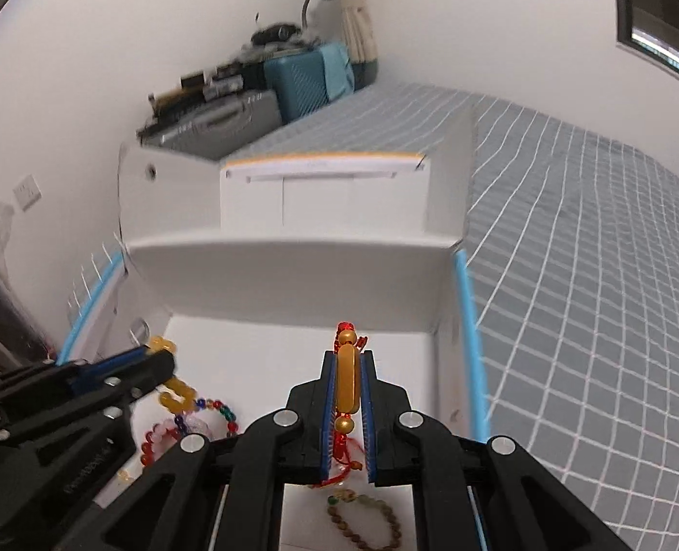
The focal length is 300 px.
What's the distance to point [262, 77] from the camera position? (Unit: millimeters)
Roughly 870 millimetres.
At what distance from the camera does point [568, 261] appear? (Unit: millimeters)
Roughly 363 millimetres.
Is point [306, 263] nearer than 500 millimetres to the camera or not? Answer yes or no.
Yes.
